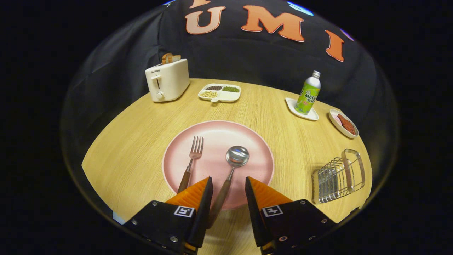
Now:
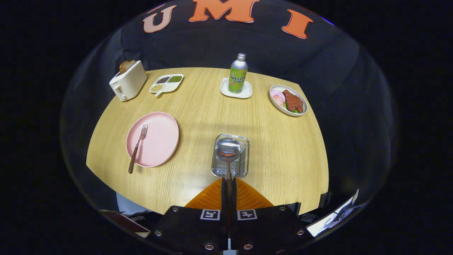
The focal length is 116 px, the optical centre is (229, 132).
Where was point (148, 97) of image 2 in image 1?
[196, 104]
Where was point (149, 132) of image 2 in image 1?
[208, 150]
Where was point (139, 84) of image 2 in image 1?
[182, 86]
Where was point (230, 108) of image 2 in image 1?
[307, 130]
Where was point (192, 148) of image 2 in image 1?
[284, 177]
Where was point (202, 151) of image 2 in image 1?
[297, 180]
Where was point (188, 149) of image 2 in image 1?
[280, 179]
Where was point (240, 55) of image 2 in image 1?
[316, 72]
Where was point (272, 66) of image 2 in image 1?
hidden
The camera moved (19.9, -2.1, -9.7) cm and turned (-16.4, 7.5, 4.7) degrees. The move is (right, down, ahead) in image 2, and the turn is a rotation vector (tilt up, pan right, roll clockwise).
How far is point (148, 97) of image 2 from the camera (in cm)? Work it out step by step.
Same point in image 1: (196, 104)
Lens distortion: too large to triangulate
Estimated depth: about 41.5 cm
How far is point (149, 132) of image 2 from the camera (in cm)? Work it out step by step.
Same point in image 1: (208, 150)
Lens distortion: too large to triangulate
Estimated depth: about 32.9 cm
